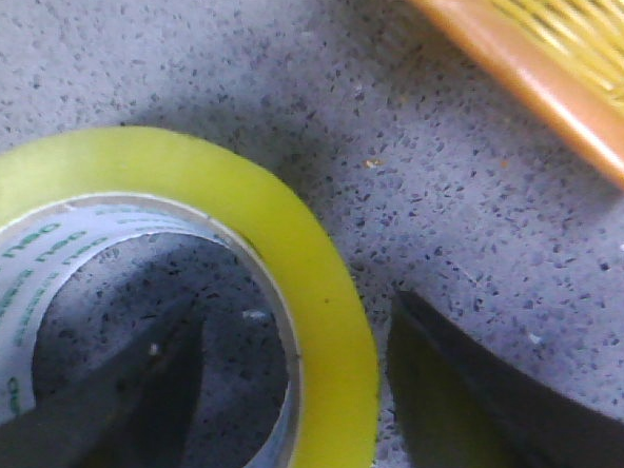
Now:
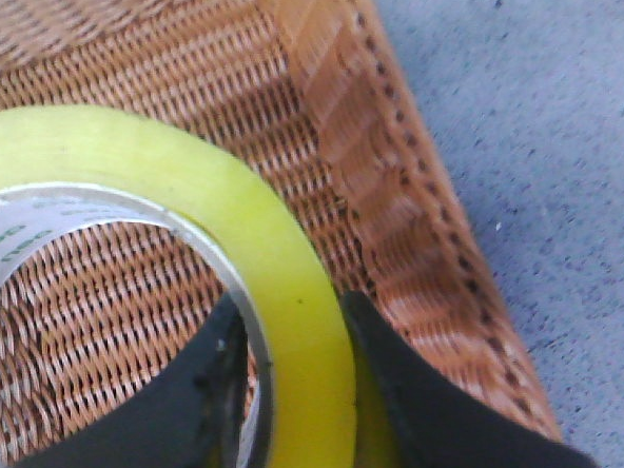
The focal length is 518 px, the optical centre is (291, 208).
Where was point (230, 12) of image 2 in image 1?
out of view
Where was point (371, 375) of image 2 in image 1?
on the gripper
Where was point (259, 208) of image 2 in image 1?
moved
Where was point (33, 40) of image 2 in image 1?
out of view
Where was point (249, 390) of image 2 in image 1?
moved
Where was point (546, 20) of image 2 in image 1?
out of view
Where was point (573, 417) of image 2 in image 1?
out of view
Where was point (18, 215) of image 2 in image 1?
moved
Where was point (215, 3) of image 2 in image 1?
out of view
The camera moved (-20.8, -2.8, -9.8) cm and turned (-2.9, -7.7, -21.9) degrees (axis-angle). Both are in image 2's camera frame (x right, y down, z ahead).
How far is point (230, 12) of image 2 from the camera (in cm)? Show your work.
Match in image 1: out of view, so can't triangulate
Estimated depth: about 27.8 cm
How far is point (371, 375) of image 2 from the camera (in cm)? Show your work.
Match in image 1: it moves with the camera, so can't triangulate
Estimated depth: about 8.8 cm
